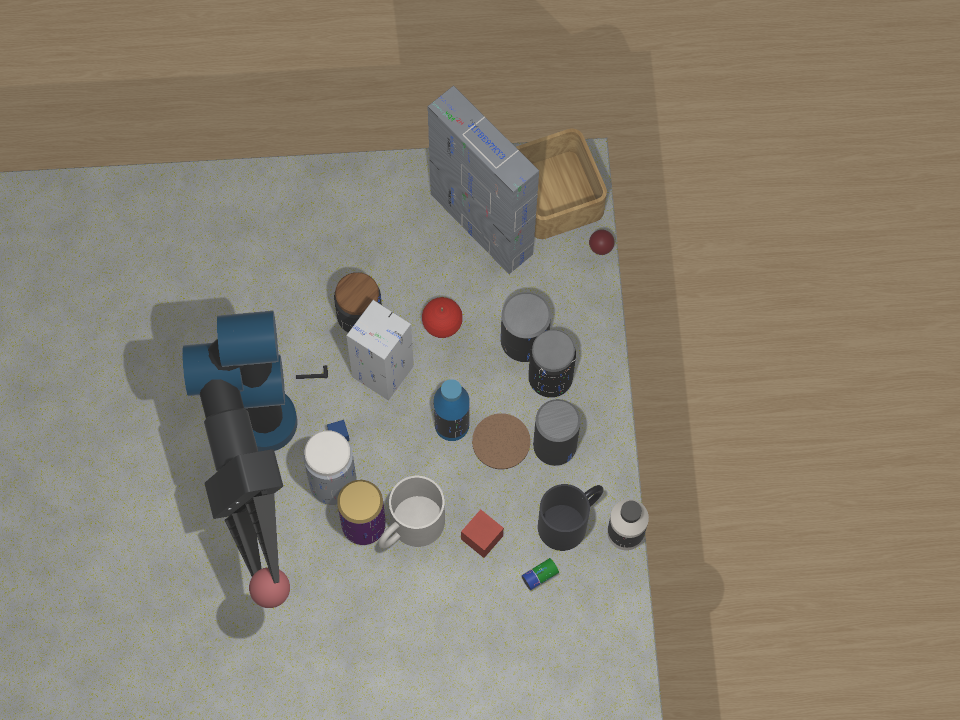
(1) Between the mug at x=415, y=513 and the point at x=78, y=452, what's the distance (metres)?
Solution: Looks like 0.52 m.
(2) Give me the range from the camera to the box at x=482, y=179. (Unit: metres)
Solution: Maybe 3.17 m.
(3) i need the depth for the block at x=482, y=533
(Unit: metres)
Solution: Maybe 3.19 m.
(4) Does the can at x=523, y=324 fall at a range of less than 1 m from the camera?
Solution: no
